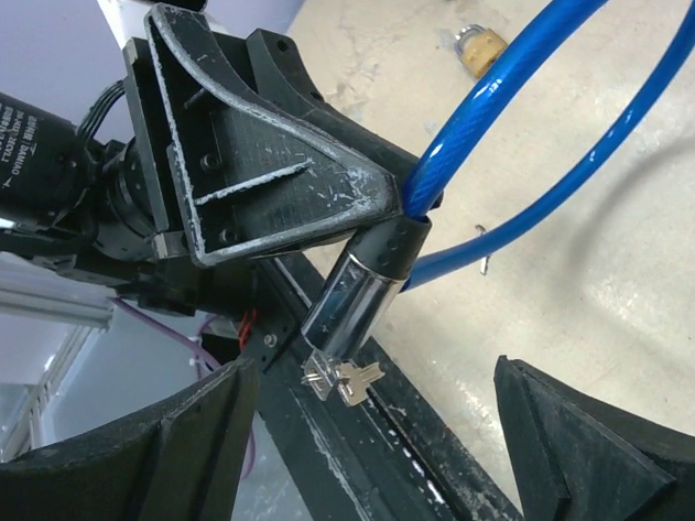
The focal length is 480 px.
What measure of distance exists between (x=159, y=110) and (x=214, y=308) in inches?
13.04

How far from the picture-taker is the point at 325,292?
0.165m

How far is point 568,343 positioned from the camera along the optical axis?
30.9 cm

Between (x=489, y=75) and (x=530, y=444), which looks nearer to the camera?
(x=530, y=444)

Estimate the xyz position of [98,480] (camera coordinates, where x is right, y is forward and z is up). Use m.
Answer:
(-0.032, 0.064, -0.029)

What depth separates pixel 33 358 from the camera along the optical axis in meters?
0.959

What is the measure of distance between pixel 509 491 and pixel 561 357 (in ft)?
0.319

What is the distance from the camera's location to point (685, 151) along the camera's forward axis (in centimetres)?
28.9

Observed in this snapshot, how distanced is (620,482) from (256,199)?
0.486 ft

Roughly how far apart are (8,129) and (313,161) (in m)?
0.150

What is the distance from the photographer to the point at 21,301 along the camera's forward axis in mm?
713

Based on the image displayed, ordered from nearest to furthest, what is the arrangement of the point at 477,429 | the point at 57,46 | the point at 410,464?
the point at 477,429 < the point at 410,464 < the point at 57,46

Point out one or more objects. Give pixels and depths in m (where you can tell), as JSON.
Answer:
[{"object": "chrome cylinder", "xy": [350, 295], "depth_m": 0.159}, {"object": "key", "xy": [356, 379]}, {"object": "small brass padlock", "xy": [480, 45], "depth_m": 0.409}]

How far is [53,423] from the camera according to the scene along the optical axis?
2.742 ft

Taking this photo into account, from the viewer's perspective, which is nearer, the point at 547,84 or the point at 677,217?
the point at 677,217

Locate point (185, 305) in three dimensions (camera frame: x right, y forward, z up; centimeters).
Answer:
(-15.4, 46.9, -4.3)

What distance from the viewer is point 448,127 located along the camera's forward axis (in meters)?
0.147

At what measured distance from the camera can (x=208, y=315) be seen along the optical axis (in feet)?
1.970
